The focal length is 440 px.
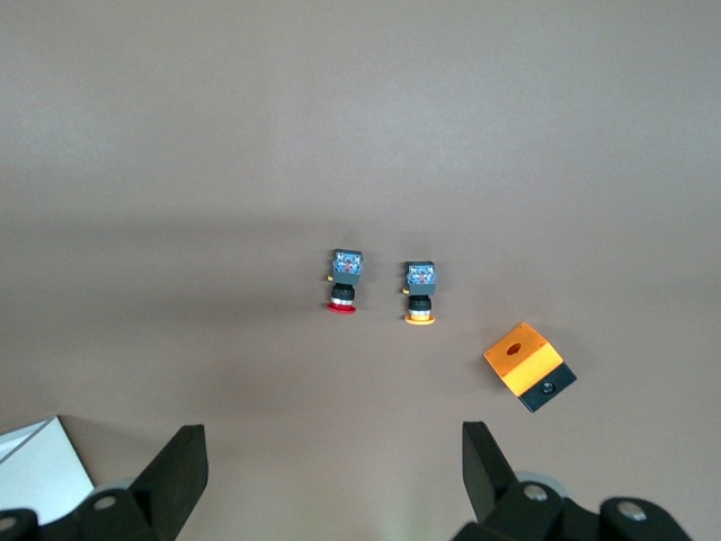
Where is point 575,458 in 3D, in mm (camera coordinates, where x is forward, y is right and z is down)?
(642, 315, 276)

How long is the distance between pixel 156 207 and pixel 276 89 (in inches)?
8.09

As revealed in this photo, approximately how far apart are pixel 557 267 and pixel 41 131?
0.66 metres

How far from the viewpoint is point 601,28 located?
19.87 inches

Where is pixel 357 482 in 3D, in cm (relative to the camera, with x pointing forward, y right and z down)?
(63.9, -0.8, 31.0)

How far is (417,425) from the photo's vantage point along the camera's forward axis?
61.9 centimetres

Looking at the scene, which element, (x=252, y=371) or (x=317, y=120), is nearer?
(x=317, y=120)

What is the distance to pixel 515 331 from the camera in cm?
58.5

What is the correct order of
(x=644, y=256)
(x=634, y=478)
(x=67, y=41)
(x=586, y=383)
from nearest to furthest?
1. (x=67, y=41)
2. (x=644, y=256)
3. (x=586, y=383)
4. (x=634, y=478)

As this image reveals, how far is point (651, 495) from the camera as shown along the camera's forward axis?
2.177ft

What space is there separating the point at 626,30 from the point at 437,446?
0.58 metres

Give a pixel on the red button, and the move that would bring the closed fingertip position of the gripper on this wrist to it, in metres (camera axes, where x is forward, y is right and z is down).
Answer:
[344, 280], offset (0.369, -0.012, -0.050)

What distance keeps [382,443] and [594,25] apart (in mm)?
598

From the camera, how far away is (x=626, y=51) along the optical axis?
512 millimetres

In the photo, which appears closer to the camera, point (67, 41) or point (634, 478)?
point (67, 41)

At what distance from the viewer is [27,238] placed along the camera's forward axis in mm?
535

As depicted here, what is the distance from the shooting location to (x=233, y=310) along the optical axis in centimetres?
56.8

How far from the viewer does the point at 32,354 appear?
1.873 ft
